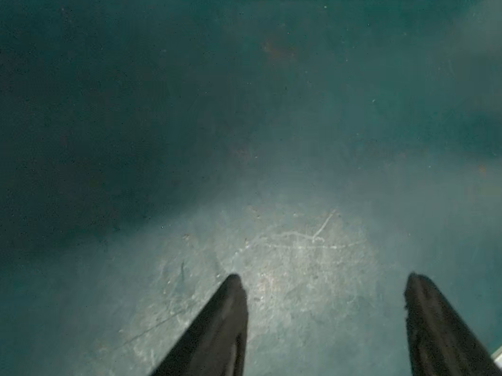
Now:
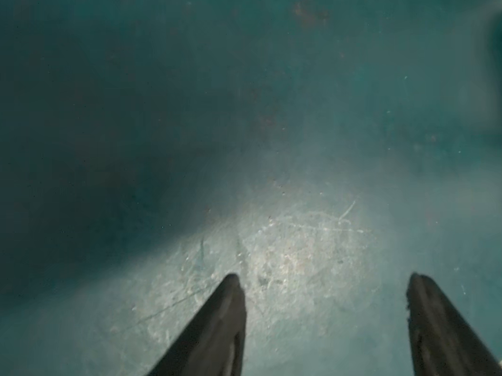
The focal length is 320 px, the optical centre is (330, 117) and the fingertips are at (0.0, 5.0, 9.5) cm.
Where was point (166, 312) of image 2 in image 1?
[150, 332]
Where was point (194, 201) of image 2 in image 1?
[174, 229]
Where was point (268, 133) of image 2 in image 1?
[242, 162]
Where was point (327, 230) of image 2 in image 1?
[302, 248]
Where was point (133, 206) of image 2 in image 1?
[117, 237]
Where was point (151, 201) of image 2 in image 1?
[133, 231]
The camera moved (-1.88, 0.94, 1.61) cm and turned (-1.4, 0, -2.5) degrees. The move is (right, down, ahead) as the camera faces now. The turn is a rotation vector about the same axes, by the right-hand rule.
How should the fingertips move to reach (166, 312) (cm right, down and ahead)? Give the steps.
Same point in image 1: (150, 332)
Lens distortion: small
With the camera's turn undone = (150, 332) rotated by (1.4, 0, 2.5) degrees = (144, 313)
Disparity in x = 144 - 166 = -22 px
Pixels from centre = 144 - 330 = -186 px
Depth = (focal length * move right - pixels from centre * move ahead) / disparity = (320 * (-1.88) - (-186) * 1.61) / (-22) = (-601.6 - (-299.46)) / (-22) = -302.14 / (-22) = 13.7 cm
Right of the camera ≈ -7.0 cm
Down from the camera ≈ 7.8 cm
Offset = (right, down, depth) - fingertips = (-7.0, 7.8, 13.7) - (0.0, 5.0, 9.5) = (-7.0, 2.8, 4.2) cm
Is that point where the fingertips would close? no
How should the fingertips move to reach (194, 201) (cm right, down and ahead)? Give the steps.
Same point in image 1: (174, 229)
Lens distortion: small
With the camera's turn undone = (174, 229) rotated by (1.4, 0, 2.5) degrees = (171, 213)
Disparity in x = 171 - 194 = -23 px
Pixels from centre = 171 - 330 = -159 px
Depth = (focal length * move right - pixels from centre * move ahead) / disparity = (320 * (-1.88) - (-159) * 1.61) / (-23) = (-601.6 - (-255.99)) / (-23) = -345.61 / (-23) = 15.0 cm
Right of the camera ≈ -6.3 cm
Down from the camera ≈ 3.7 cm
Offset = (right, down, depth) - fingertips = (-6.3, 3.7, 15.0) - (0.0, 5.0, 9.5) = (-6.3, -1.3, 5.5) cm
Is that point where the fingertips would close? no
